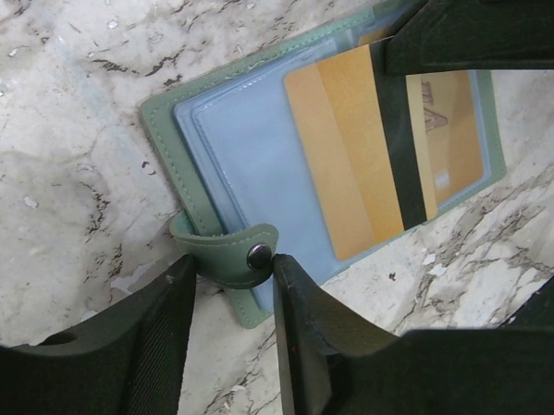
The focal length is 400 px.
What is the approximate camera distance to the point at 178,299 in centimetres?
11.3

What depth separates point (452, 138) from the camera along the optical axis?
0.640 feet

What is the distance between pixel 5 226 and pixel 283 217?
0.10m

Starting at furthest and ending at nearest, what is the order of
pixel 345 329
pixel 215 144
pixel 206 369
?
pixel 206 369 > pixel 215 144 > pixel 345 329

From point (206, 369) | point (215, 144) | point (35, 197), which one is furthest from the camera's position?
point (206, 369)

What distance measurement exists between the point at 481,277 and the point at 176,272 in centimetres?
19.6

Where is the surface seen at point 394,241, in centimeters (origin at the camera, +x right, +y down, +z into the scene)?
(5.9, 1.7, 20.5)

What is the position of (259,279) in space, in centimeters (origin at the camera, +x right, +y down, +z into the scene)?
(-0.7, 2.6, 14.6)

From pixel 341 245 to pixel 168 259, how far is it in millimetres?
77

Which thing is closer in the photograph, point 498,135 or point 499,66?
point 499,66

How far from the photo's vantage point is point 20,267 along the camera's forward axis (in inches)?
5.18

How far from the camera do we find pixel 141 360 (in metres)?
0.07

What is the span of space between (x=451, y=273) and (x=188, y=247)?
15.9cm

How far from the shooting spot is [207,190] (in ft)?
0.50

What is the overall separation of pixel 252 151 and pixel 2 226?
91 millimetres

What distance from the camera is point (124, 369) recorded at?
6.5 centimetres

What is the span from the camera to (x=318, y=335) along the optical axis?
74 mm

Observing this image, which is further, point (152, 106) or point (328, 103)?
point (328, 103)

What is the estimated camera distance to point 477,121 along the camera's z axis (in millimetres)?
202

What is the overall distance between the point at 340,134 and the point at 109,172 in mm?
91

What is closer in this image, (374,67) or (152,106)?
(152,106)

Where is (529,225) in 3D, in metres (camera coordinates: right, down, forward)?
(0.153, 0.011, 0.251)

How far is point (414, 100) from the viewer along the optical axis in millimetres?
177
